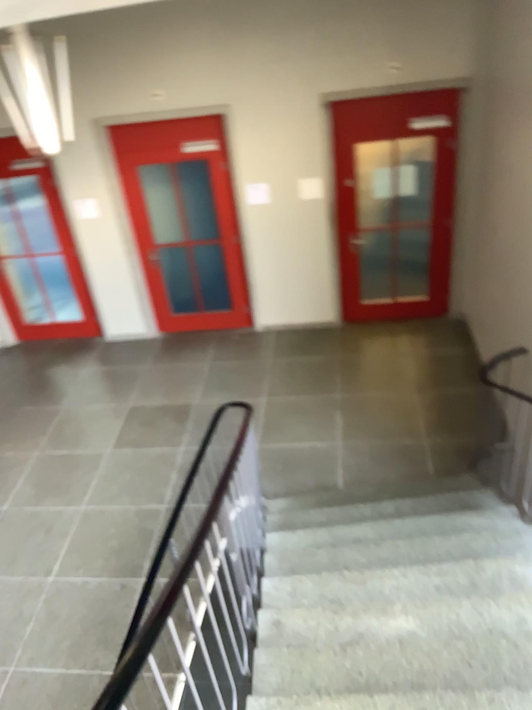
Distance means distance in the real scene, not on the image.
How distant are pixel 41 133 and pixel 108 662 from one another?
3.35m

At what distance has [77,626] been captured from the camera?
3.96 metres

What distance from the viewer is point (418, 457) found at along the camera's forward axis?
489 cm

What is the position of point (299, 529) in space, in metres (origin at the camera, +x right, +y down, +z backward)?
(0.21, 1.15, -3.88)

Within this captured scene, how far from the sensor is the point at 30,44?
3539 mm

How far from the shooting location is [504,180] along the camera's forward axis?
4797mm

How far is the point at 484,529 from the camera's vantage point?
3643 mm

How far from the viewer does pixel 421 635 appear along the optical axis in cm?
260

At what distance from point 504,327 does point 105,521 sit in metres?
3.55

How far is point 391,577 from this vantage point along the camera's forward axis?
315cm

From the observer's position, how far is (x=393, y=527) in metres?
3.80

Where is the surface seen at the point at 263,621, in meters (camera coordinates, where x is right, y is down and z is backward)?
(-0.02, 1.25, -2.79)

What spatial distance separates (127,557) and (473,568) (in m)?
2.47

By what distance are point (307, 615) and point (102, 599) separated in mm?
1911

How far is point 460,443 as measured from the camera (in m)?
4.93

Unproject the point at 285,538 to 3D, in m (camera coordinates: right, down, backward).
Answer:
(0.12, 1.16, -3.75)
